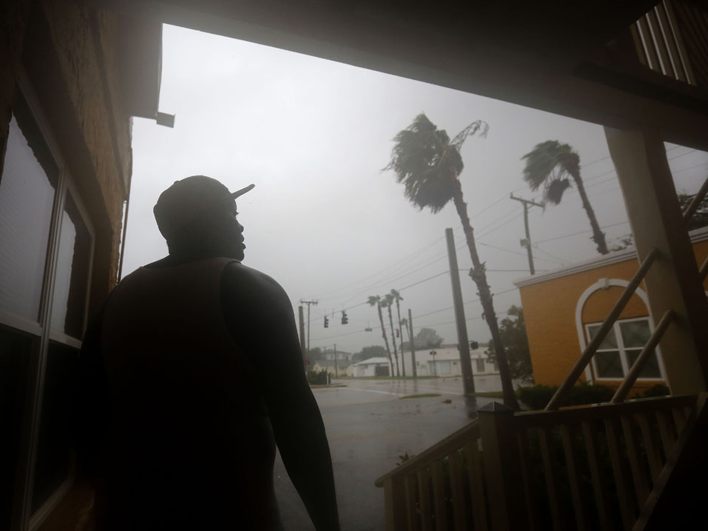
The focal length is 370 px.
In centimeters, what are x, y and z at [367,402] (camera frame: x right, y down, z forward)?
(64, 655, 1753)

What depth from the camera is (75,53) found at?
1.27 metres

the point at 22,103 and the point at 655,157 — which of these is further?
the point at 655,157

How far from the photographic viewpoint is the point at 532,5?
5.67 feet

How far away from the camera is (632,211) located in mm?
2919

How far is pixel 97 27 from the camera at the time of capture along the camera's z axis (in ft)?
5.18

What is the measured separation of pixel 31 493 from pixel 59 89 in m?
1.41

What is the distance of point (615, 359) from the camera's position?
966cm

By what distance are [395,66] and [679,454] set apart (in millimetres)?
2920

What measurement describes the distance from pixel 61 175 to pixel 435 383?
1256 inches

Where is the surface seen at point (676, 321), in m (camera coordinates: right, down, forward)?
(2.24, 0.39, 2.63)

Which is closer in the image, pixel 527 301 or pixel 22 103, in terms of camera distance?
pixel 22 103

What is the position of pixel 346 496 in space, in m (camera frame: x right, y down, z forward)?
(-0.13, 3.72, 5.88)

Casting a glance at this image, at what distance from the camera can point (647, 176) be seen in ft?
9.21

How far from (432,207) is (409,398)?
32.9 feet

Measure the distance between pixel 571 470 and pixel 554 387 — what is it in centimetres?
965

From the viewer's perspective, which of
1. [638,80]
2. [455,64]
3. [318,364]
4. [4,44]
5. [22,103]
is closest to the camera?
[4,44]

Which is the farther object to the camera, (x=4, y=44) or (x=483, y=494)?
(x=483, y=494)

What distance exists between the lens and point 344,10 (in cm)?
168

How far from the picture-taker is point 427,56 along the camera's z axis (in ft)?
6.55

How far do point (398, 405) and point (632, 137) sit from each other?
49.3ft

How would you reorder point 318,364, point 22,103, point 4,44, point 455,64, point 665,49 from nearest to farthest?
point 4,44, point 22,103, point 455,64, point 665,49, point 318,364

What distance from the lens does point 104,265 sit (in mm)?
2244
